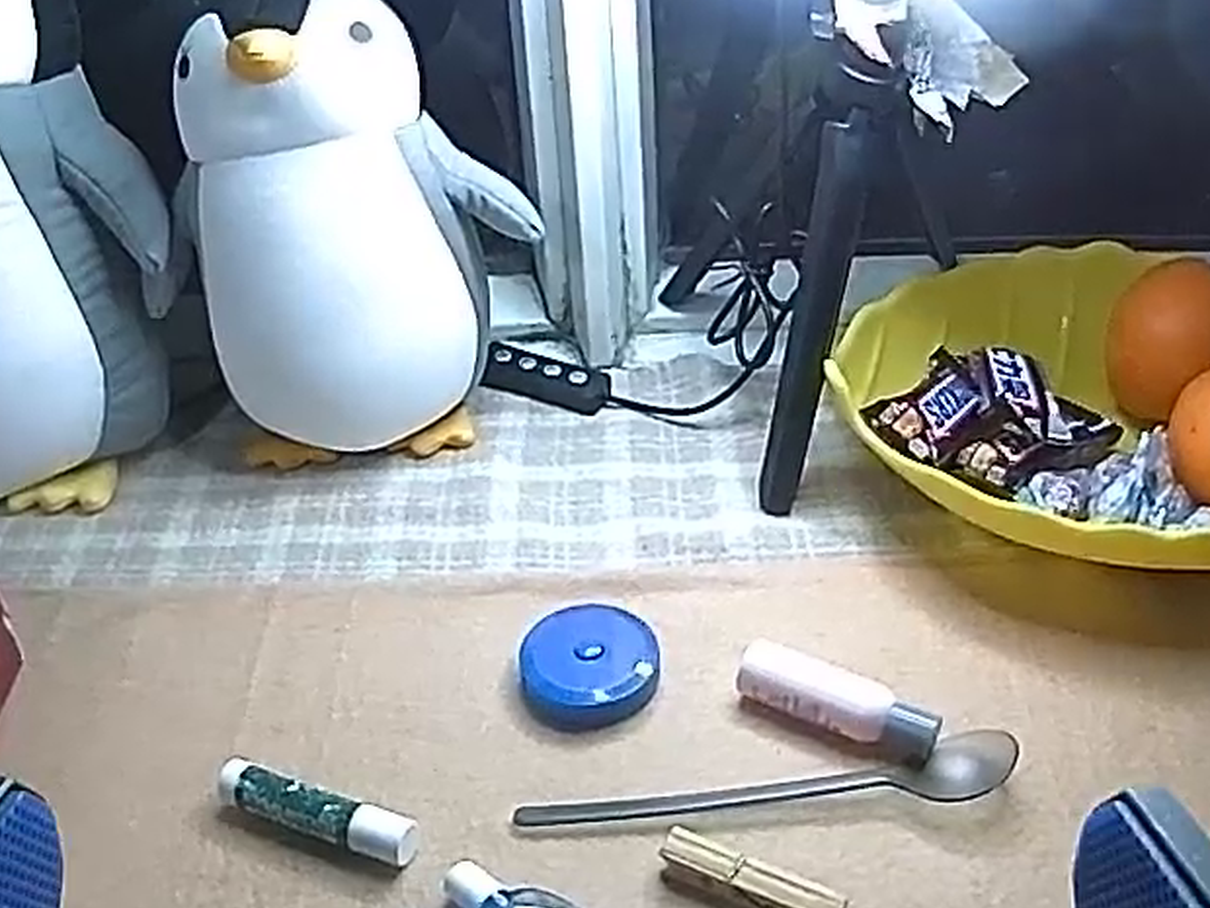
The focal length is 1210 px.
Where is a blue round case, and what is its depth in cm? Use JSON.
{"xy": [592, 662], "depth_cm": 41.5}
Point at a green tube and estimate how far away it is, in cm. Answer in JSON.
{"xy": [315, 809], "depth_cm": 36.7}
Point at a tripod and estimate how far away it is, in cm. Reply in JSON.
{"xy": [834, 231], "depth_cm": 46.0}
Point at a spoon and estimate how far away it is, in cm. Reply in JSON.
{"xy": [773, 789], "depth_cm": 37.7}
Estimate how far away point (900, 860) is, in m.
0.352
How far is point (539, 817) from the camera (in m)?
0.376
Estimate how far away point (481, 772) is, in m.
0.394
